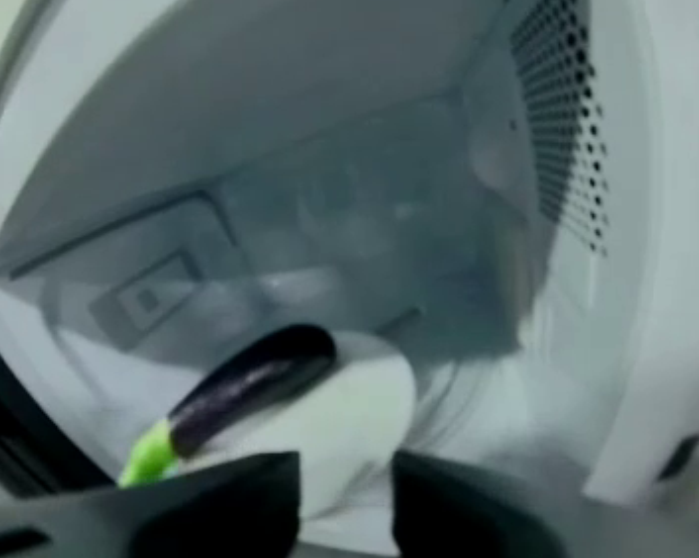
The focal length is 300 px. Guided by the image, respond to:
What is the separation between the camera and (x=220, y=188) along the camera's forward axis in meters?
0.31

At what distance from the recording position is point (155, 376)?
228 mm

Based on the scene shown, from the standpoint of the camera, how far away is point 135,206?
22.0 centimetres

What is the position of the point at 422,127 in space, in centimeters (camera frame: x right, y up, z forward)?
(6.4, 13.2, 24.6)

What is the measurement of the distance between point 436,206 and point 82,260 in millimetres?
308

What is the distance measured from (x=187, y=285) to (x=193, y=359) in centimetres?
7.9

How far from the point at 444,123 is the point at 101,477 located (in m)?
0.40

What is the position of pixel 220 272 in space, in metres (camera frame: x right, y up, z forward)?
(-0.149, 0.010, 0.330)

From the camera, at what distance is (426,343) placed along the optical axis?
0.21 m

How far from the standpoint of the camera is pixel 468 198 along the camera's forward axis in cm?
26.7

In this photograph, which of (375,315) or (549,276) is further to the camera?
(375,315)

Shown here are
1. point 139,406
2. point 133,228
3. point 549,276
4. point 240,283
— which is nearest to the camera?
point 549,276

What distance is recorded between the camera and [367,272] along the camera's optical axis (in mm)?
324

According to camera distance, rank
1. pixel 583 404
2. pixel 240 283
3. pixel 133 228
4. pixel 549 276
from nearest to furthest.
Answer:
pixel 583 404 → pixel 549 276 → pixel 133 228 → pixel 240 283

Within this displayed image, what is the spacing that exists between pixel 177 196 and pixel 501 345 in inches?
12.27

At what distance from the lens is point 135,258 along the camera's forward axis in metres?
0.24

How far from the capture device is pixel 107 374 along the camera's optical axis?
0.619ft

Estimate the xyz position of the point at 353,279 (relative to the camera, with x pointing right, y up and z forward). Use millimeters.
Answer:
(4, -1, 323)

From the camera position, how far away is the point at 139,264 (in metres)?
0.24

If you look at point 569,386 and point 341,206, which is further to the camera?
point 341,206

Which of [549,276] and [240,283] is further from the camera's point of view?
[240,283]

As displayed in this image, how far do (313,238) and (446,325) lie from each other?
17.4 centimetres

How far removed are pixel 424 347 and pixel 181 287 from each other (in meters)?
0.25
